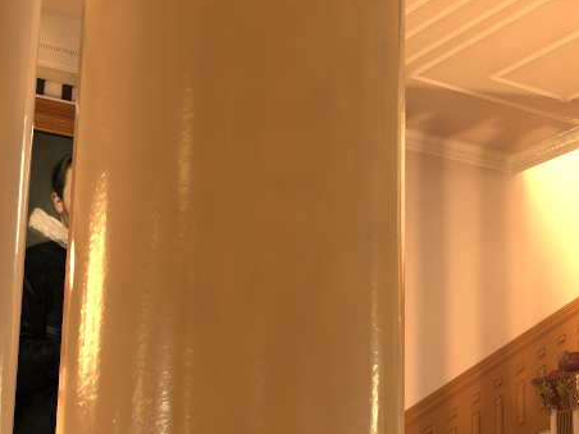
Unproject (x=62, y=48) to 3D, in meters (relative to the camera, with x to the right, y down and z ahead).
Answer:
(-1.80, -1.34, 9.58)

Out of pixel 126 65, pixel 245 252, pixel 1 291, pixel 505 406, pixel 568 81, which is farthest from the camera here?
pixel 505 406

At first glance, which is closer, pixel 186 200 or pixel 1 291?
pixel 186 200

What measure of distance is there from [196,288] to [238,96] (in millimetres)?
189

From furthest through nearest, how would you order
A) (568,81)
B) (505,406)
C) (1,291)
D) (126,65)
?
(505,406) → (568,81) → (1,291) → (126,65)

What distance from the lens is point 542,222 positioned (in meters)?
12.6

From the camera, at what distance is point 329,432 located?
40.4 inches

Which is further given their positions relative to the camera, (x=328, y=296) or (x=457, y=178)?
(x=457, y=178)

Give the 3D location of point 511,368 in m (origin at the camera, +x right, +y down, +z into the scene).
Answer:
(2.46, 1.65, 11.92)

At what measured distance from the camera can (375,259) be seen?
3.65 ft

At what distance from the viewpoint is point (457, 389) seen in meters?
11.5

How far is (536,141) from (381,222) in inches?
446

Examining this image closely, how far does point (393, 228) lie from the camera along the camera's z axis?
3.79 ft

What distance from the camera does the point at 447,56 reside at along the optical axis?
1003cm

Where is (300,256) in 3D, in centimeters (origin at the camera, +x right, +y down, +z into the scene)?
(1, 4, 106)

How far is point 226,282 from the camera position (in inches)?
40.9

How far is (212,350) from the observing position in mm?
1021

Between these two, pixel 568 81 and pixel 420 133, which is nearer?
pixel 568 81

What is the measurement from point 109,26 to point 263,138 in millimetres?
211

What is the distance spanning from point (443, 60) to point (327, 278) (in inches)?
368

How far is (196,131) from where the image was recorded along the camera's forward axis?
3.55ft

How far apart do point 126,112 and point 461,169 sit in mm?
11291

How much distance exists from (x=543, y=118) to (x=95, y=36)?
35.0 ft
